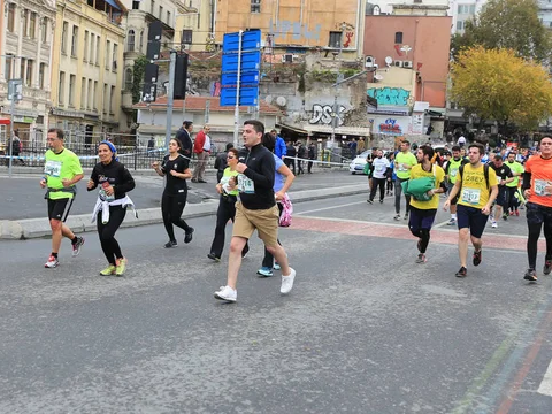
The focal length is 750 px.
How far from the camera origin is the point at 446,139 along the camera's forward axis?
71.1m

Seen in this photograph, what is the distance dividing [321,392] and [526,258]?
26.5 feet

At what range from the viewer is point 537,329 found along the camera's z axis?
7015mm

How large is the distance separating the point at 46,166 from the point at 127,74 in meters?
55.9

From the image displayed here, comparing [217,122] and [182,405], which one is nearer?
[182,405]

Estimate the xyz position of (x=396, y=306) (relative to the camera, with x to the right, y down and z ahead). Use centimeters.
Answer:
(124, 103, 775)

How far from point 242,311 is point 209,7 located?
61.5m

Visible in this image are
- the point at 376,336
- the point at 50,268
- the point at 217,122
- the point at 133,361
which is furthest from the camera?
the point at 217,122

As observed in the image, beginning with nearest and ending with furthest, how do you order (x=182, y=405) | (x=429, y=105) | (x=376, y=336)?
(x=182, y=405)
(x=376, y=336)
(x=429, y=105)

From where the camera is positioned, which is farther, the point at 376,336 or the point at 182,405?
the point at 376,336

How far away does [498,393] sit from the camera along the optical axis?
500 cm

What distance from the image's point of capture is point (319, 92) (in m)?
53.0

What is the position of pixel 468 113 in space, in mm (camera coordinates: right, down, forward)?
(19665, -9569, 76466)

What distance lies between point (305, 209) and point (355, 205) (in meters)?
2.62

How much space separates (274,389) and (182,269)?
15.9 ft

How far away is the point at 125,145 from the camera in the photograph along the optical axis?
116 ft

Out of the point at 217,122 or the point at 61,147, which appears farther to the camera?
the point at 217,122

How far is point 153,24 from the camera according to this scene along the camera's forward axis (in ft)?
53.9

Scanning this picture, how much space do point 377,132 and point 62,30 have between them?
24653 millimetres

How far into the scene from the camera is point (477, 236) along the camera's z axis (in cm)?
1023

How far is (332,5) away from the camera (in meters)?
59.4

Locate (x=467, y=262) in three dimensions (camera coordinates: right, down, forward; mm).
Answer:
(2918, 850, 11413)

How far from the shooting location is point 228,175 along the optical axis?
411 inches
